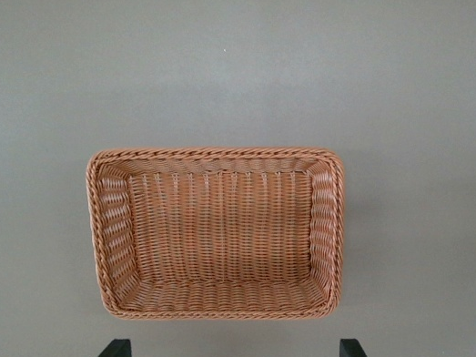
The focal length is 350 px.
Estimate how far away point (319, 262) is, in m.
0.532
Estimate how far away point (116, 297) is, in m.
0.511
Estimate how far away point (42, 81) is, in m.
0.495
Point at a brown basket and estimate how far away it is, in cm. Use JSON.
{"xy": [207, 232], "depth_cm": 54.2}
